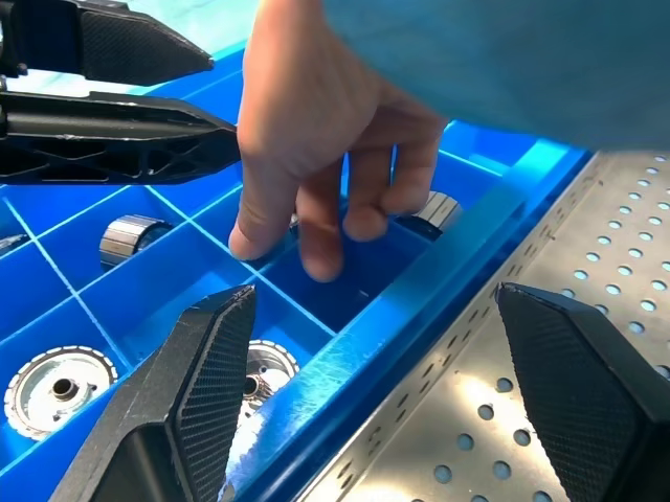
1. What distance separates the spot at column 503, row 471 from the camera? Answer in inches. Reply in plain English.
Relative to the camera, the spot at column 503, row 471 sits at a depth of 6.0 inches.
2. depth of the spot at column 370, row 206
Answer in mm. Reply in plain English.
From the lens, the spot at column 370, row 206 is about 168 millimetres away.
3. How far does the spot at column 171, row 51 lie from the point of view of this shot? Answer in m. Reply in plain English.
The distance between the lens and the spot at column 171, row 51 is 0.178 metres.
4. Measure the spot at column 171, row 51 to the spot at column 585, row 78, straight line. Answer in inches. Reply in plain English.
Straight-line distance, the spot at column 171, row 51 to the spot at column 585, row 78: 6.7 inches.
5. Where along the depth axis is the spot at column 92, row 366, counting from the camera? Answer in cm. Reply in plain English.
From the lens, the spot at column 92, row 366 is about 16.7 centimetres away.
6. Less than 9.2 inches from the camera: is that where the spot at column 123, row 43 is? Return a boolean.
true
